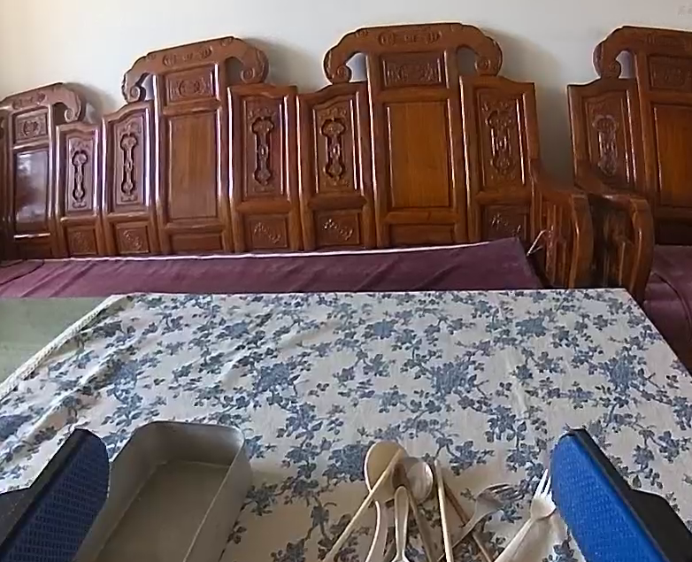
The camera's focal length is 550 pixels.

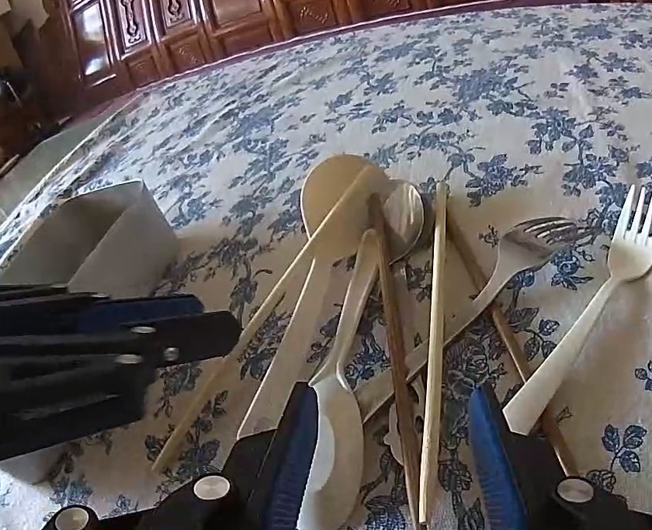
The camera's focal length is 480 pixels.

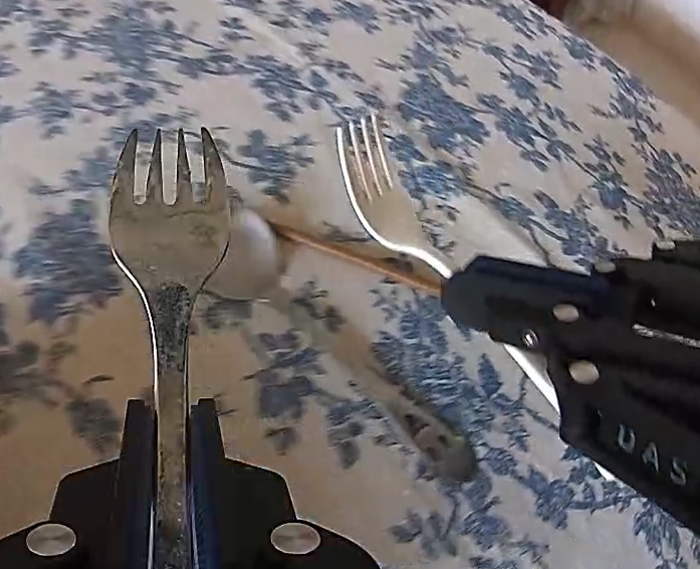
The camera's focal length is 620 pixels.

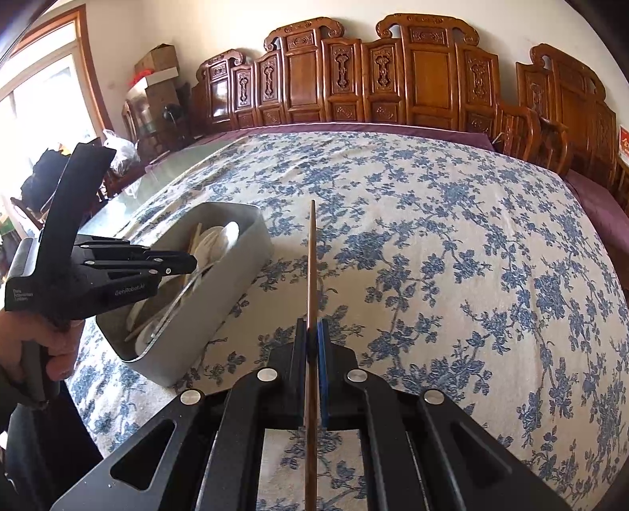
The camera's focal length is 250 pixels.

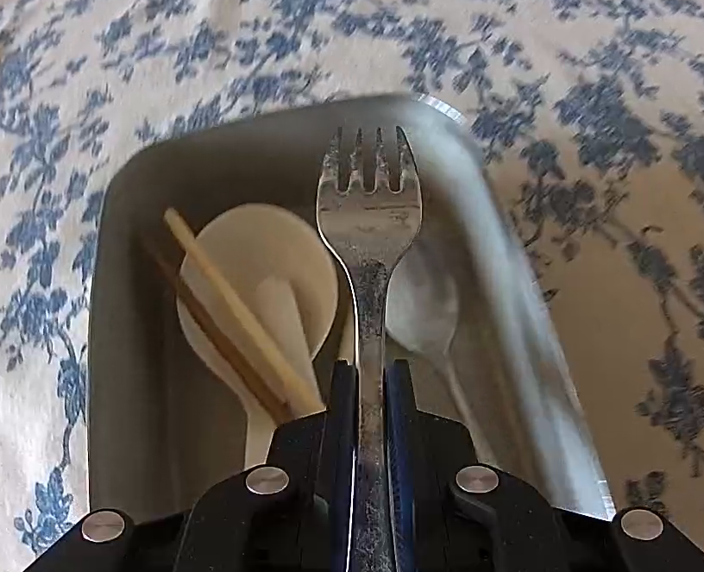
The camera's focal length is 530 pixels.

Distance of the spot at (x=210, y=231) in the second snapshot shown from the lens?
337 mm
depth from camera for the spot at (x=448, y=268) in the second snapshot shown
229 mm
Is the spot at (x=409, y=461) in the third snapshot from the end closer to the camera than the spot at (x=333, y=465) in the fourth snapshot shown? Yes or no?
no
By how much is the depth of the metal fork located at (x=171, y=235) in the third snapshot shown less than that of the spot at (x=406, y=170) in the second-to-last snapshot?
249 mm
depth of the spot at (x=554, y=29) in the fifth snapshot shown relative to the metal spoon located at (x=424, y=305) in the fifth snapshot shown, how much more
82 mm
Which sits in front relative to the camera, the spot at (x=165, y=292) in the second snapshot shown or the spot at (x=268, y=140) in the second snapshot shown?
the spot at (x=165, y=292) in the second snapshot shown
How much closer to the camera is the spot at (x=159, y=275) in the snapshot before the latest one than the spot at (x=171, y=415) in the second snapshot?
65 mm
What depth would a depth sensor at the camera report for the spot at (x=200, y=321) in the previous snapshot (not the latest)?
192 mm
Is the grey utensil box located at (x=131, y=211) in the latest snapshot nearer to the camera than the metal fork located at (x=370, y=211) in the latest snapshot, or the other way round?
the metal fork
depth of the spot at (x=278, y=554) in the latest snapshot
72 mm
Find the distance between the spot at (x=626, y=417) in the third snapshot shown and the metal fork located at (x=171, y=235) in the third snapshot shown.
116 mm
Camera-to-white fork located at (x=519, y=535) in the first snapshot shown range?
413 mm
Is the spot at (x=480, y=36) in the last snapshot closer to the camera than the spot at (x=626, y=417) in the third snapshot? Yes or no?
no
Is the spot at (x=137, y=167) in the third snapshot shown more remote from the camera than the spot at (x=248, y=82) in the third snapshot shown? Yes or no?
no
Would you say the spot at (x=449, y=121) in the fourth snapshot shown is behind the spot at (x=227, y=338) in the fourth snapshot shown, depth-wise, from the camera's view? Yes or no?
yes
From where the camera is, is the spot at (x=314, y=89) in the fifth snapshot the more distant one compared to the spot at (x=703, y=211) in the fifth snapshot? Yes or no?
yes
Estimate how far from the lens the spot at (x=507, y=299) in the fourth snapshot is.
185 mm
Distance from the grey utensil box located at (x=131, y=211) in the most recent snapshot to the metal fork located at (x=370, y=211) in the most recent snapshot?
84 mm
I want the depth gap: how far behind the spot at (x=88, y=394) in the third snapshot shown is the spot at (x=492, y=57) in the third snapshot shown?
192 mm
